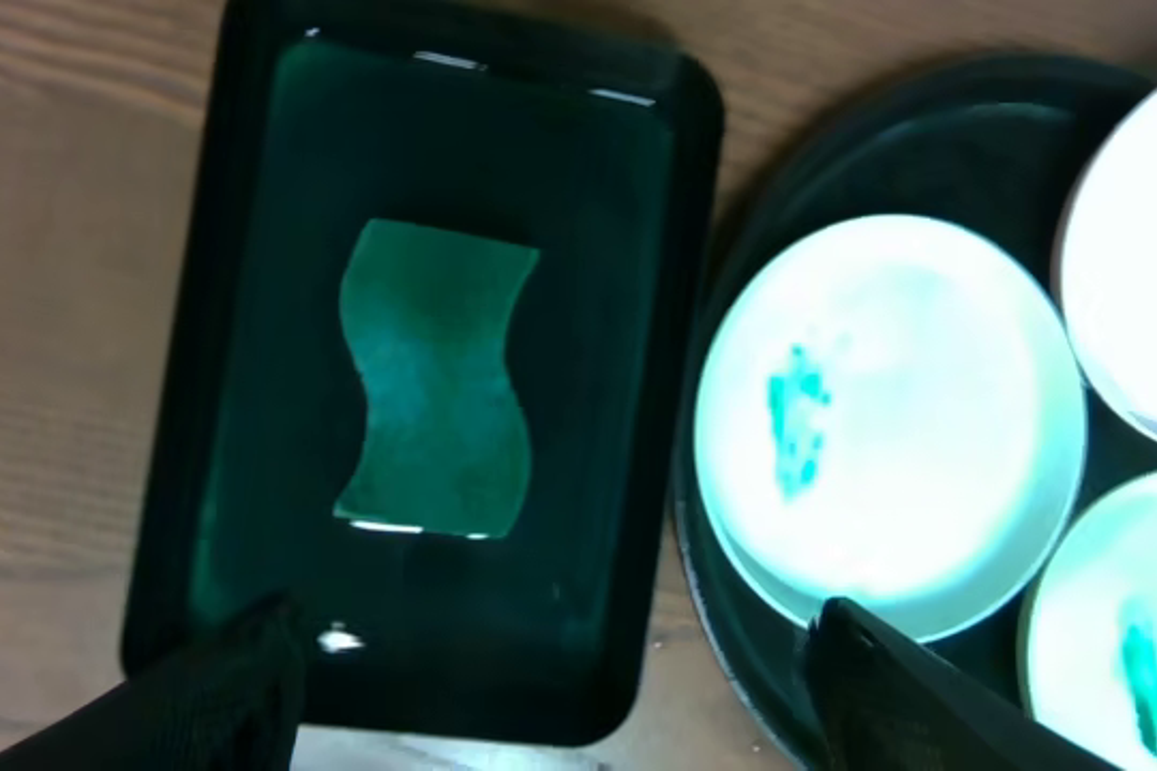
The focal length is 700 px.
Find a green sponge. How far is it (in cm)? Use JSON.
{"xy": [431, 279], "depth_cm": 26.3}
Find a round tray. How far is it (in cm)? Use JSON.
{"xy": [965, 150], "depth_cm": 32.4}
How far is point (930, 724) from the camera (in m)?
0.075
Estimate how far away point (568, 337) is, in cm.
29.9
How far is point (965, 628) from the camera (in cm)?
32.1
